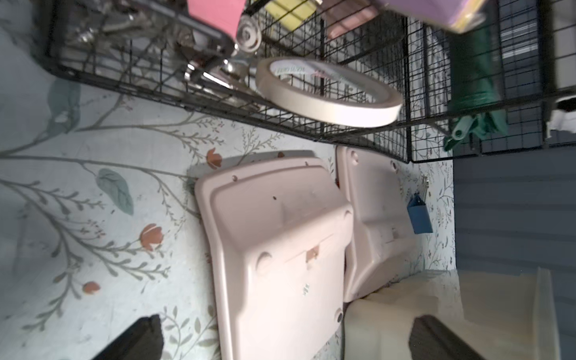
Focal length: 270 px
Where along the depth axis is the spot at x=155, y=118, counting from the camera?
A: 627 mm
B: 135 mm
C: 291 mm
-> B
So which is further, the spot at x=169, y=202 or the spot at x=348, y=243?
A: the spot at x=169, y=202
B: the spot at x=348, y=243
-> B
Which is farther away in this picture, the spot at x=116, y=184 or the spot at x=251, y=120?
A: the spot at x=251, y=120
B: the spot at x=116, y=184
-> A
